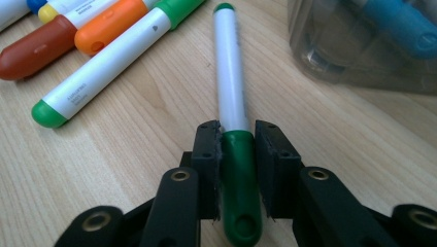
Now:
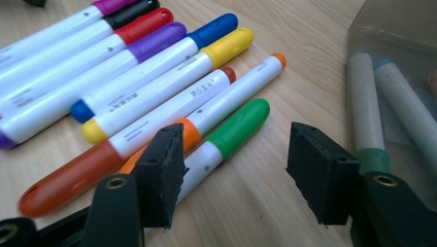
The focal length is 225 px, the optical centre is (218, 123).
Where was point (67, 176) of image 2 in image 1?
[29, 42]
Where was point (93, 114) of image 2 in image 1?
[46, 1]
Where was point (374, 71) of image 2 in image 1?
out of view
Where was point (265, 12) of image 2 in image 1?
out of view
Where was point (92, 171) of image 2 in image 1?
[51, 39]
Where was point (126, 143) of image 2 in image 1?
[78, 16]
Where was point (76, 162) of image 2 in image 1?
[35, 32]
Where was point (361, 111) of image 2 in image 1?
out of view
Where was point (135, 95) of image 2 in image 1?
out of view
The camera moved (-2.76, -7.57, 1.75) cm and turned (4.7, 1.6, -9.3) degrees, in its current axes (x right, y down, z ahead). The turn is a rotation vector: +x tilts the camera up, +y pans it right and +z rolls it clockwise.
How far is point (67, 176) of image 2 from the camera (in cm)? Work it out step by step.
Same point in image 1: (29, 42)
Lens distortion: small
With the camera's turn undone = (29, 42) rotated by (-4.7, -1.6, 9.3) degrees = (38, 31)
Shift in y = 31 − 176 = -145 px
Pixels from centre = 31 − 123 = -92 px
Depth = (focal length × move down − pixels from centre × move ahead) ÷ shift = (225 × (-7.57) − (-92) × 1.75) ÷ (-145) = (-1703.25 − (-161)) ÷ (-145) = -1542.25 ÷ (-145) = 10.6 cm
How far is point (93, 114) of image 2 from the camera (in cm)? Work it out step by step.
Same point in image 1: (46, 1)
Lens distortion: small
With the camera's turn undone = (46, 1) rotated by (-4.7, -1.6, 9.3) degrees = (64, -4)
Shift in y = -4 − 114 = -118 px
Pixels from centre = -4 − 123 = -127 px
Depth = (focal length × move down − pixels from centre × move ahead) ÷ shift = (225 × (-7.57) − (-127) × 1.75) ÷ (-118) = (-1703.25 − (-222.25)) ÷ (-118) = -1481 ÷ (-118) = 12.6 cm
